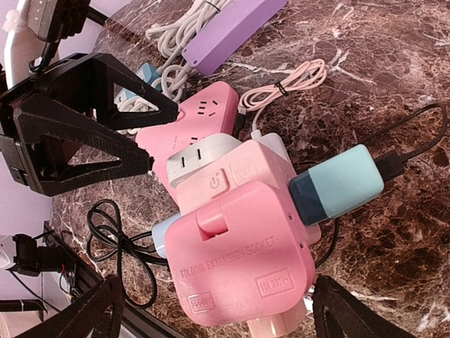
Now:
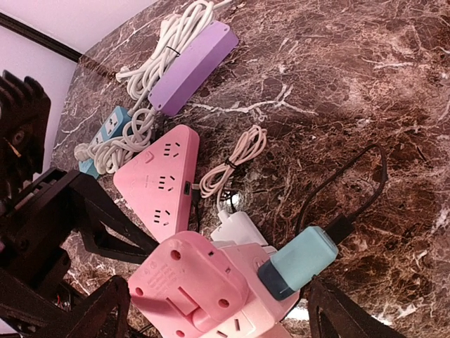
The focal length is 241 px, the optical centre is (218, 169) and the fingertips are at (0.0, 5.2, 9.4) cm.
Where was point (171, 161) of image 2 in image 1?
[206, 120]
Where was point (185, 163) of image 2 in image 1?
[223, 122]
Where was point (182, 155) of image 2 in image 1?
[219, 114]
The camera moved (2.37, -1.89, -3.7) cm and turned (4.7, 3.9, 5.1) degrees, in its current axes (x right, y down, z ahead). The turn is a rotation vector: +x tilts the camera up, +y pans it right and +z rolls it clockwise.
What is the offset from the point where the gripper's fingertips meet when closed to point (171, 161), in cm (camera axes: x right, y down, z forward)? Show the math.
Match in image 1: (206, 120)
Lens distortion: small
Without the rotation = (206, 120) rotated by (-4.7, -3.9, -5.1) degrees = (186, 142)
Shift in y = 142 − 161 = -19 px
Pixels from centre = 142 − 169 = -27 px
Depth = (focal length × move down − pixels from centre × move ahead) / shift = (241 × (-1.89) − (-27) × (-3.7)) / (-19) = (-455.49 − 99.9) / (-19) = -555.39 / (-19) = 29.2 cm
Right of the camera = (x − centre x) × depth / focal length = (171 − 218) × 29.2 / 241 = -5.7 cm
Down from the camera = (y − centre y) × depth / focal length = (161 − 169) × 29.2 / 241 = -1.0 cm
Offset = (right, down, depth) − fingertips = (-5.7, -1.0, 29.2) − (0.0, 5.2, 9.4) = (-5.7, -6.2, 19.8) cm
Is that point where the fingertips would close? no
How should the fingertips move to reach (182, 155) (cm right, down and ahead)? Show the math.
Match in image 1: (219, 114)
Lens distortion: small
Without the rotation = (219, 114) rotated by (-4.7, -3.9, -5.1) degrees = (199, 135)
Shift in y = 135 − 155 = -20 px
Pixels from centre = 135 − 169 = -34 px
Depth = (focal length × move down − pixels from centre × move ahead) / shift = (241 × (-1.89) − (-34) × (-3.7)) / (-20) = (-455.49 − 125.8) / (-20) = -581.29 / (-20) = 29.1 cm
Right of the camera = (x − centre x) × depth / focal length = (182 − 218) × 29.1 / 241 = -4.3 cm
Down from the camera = (y − centre y) × depth / focal length = (155 − 169) × 29.1 / 241 = -1.7 cm
Offset = (right, down, depth) − fingertips = (-4.3, -1.7, 29.1) − (0.0, 5.2, 9.4) = (-4.3, -6.9, 19.7) cm
Is that point where the fingertips would close? no
